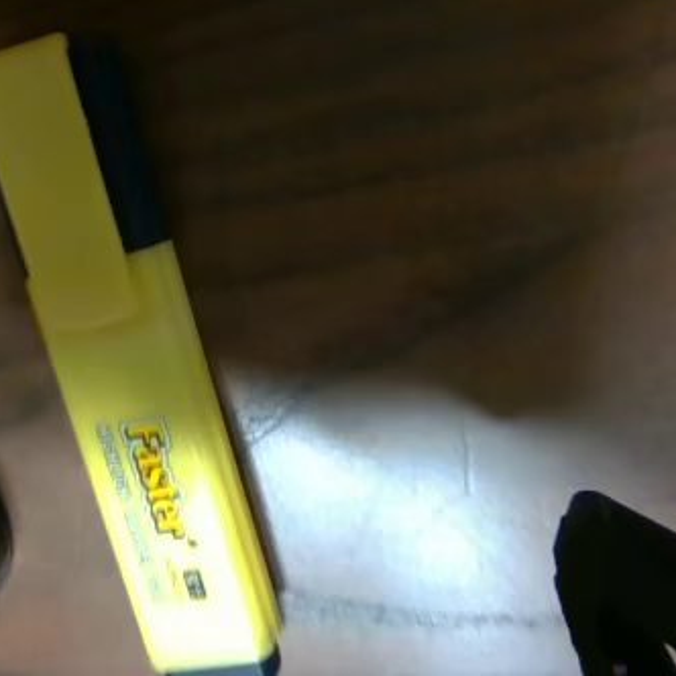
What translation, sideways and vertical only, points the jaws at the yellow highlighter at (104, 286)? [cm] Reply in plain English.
Getting the TCP in line with the yellow highlighter takes 2.2 centimetres left and 3.1 centimetres up.
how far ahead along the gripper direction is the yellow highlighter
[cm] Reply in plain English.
To be level with the yellow highlighter, the gripper must still advance 2.4 centimetres.
